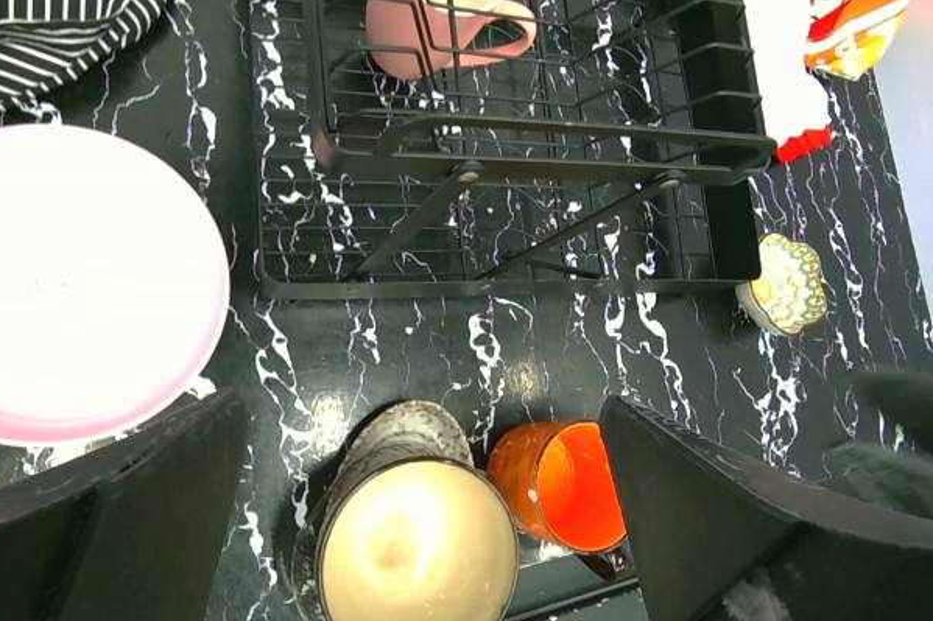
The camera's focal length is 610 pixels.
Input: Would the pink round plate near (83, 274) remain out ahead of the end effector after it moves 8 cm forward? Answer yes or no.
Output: yes
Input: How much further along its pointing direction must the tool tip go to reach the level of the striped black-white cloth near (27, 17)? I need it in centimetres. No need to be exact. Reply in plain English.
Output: Along the gripper's pointing direction, the striped black-white cloth lies ahead of the fingertips by 30 cm.
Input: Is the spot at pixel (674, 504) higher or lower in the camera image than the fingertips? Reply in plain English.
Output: In the camera image, the spot at pixel (674, 504) appears lower than the fingertips.
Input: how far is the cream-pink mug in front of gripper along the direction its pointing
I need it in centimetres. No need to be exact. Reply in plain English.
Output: The cream-pink mug lies ahead of the gripper tips, along the gripper axis, by 32 cm.
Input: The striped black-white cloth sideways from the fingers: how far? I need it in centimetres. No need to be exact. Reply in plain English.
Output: The left-right offset of the striped black-white cloth with respect to the end effector is 25 cm left.
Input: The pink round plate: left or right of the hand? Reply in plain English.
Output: To center on the pink round plate, the arm must translate left.
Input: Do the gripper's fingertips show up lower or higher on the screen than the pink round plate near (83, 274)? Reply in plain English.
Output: The gripper's fingertips are lower in the photo.
